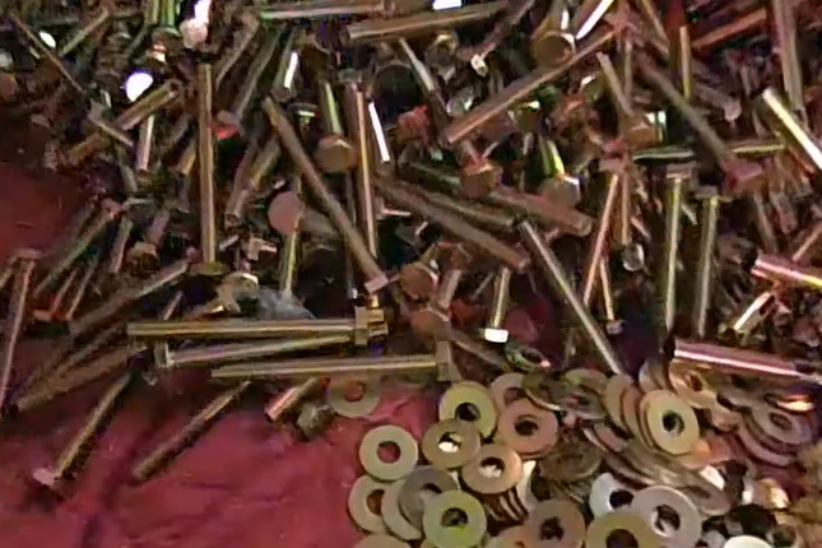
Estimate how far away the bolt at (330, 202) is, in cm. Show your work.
Edge pixels: (264, 99), (378, 282)
True size ≈ 9.9 cm
Size in pixels = √((378 − 264)² + (282 − 99)²) = 216 px
Focal length ≈ 740 px
Distance from the camera = focal length × true size / size in pixels = 740 × 9.9 / 216 = 33.9 cm
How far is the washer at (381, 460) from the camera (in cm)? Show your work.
Edge pixels: (357, 452), (419, 452)
True size ≈ 2.6 cm
Size in pixels = 419 − 357 = 62 px
Distance from the camera = focal length × true size / size in pixels = 740 × 2.6 / 62 = 31.0 cm
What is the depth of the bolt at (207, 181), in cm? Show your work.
Edge pixels: (207, 63), (210, 274)
True size ≈ 10.2 cm
Size in pixels = √((210 − 207)² + (274 − 63)²) = 211 px
Distance from the camera = focal length × true size / size in pixels = 740 × 10.2 / 211 = 35.8 cm
